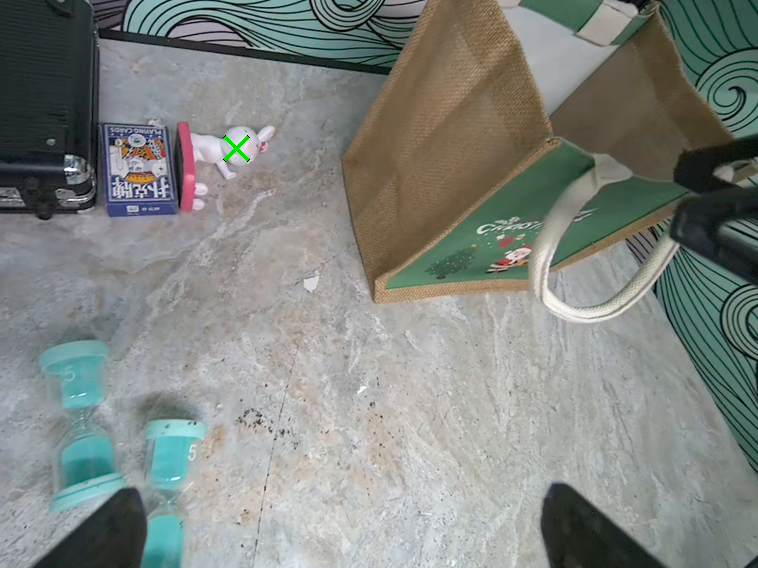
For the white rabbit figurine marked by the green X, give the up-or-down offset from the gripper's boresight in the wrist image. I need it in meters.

up: 0.011 m

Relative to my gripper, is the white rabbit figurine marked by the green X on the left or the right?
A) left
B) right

A

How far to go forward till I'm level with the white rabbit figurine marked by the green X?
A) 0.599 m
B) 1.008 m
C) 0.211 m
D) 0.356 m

D

